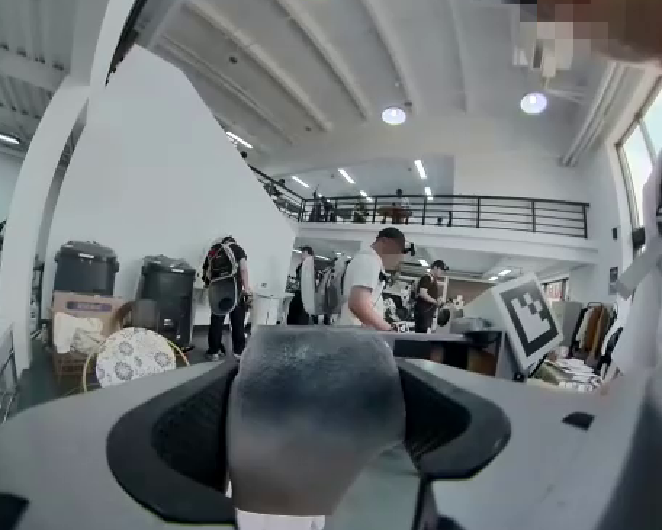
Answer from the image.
Q: I'd like the distance from the camera to the point at 305,154. Spell it out.
A: Six hundred seventy-two centimetres.
Q: does the point at 341,106 sit closer to the lens than the point at 243,235 does
Yes or no?
A: No.
Q: For this image, determine the depth of the point at 153,128. Spell it out.
A: One hundred ninety-six centimetres.
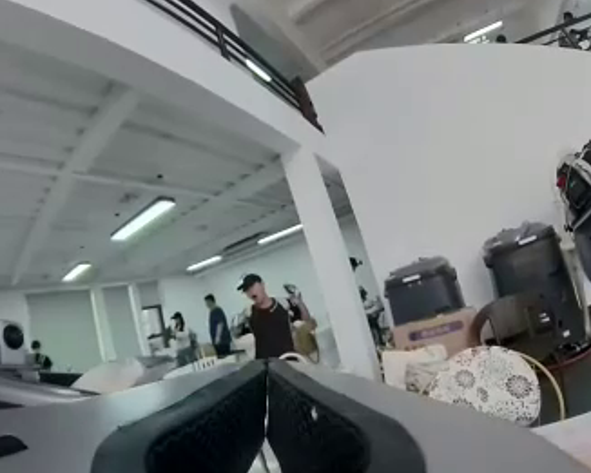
Q: I'd like the distance from the camera to the point at 149,281. Spell it out.
A: Four hundred ninety-eight centimetres.
Q: does the point at 135,196 sit closer to the lens than the point at 86,292 does
Yes or no?
A: Yes.
Q: For this image, determine the depth of the point at 122,84. Spell it out.
A: One hundred twenty-six centimetres.
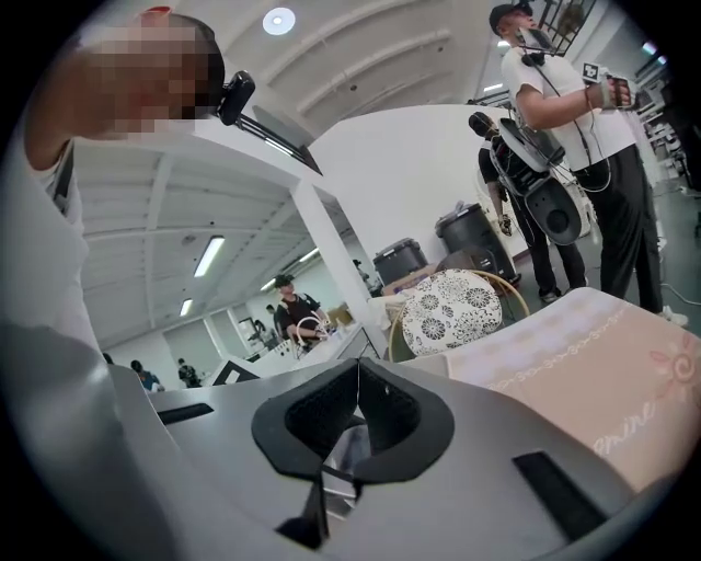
Q: I'd like the distance from the camera to the point at 275,208. Spell it out.
A: Two hundred fifty-three centimetres.
Q: does the point at 329,153 sit closer to the lens than the point at 236,344 does
Yes or no?
A: Yes.
Q: For this image, determine the depth of the point at 202,304. Spell it out.
A: Three hundred seventy-five centimetres.
